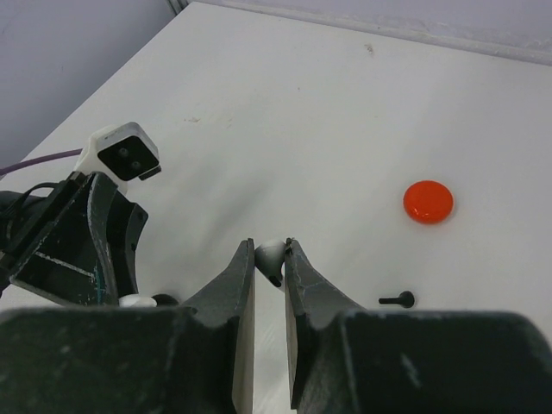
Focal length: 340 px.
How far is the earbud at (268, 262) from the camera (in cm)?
14.7
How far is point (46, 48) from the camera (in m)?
0.61
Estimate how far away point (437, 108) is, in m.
0.43
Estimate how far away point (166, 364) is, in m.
0.03
